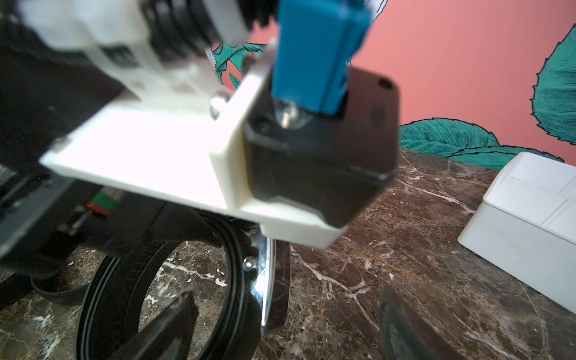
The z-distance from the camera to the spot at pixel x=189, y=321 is 9 centimeters.
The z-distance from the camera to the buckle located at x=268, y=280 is 10 centimeters.
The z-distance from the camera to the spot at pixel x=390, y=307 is 8 centimeters.
